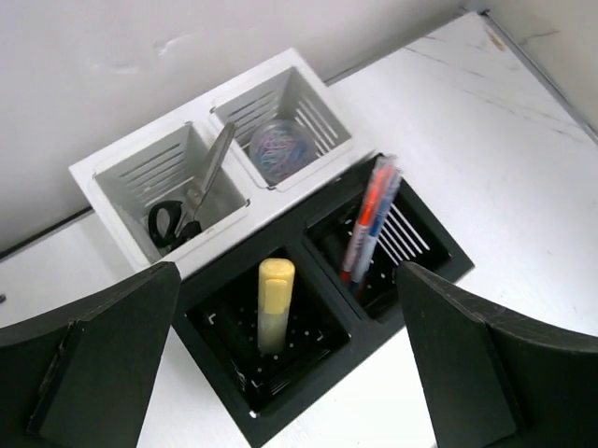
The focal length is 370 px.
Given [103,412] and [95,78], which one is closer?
[103,412]

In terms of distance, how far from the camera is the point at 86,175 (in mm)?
241

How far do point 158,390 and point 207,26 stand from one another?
321mm

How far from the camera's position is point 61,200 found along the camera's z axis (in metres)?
0.38

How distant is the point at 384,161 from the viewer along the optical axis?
0.25 m

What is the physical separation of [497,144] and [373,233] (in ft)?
0.88

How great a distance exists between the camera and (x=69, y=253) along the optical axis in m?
0.35

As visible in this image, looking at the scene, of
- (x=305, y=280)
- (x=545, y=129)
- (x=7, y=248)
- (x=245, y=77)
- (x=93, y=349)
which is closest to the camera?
(x=93, y=349)

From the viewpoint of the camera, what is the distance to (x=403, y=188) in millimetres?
265

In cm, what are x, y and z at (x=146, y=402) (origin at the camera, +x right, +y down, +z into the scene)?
(-5.1, 5.7, 12.0)

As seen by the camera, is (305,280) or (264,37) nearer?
(305,280)

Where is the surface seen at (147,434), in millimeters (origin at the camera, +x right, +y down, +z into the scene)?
(-135, 179, 316)

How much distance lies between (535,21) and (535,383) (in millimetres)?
575

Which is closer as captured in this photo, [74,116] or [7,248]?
[74,116]

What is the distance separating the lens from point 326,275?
0.789ft

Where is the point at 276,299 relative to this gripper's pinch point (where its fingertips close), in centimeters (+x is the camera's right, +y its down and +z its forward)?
(-1.1, 3.1, 9.9)

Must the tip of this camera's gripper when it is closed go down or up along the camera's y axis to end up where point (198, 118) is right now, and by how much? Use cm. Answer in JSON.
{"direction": "up", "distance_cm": 9.6}

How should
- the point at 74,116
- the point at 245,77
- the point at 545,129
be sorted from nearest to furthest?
1. the point at 245,77
2. the point at 74,116
3. the point at 545,129

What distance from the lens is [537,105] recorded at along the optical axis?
1.517 feet

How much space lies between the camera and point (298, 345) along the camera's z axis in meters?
0.34

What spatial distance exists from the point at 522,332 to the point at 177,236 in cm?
27.7

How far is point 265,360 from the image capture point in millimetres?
332

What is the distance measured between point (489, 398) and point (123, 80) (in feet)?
1.09

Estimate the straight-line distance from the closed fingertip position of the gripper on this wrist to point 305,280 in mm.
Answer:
94

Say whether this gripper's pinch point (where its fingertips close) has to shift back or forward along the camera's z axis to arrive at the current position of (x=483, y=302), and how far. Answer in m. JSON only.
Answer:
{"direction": "back", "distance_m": 0.053}

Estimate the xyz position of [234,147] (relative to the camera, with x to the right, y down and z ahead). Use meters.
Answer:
(-0.047, -0.057, 0.257)

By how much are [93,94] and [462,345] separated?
32.3 cm
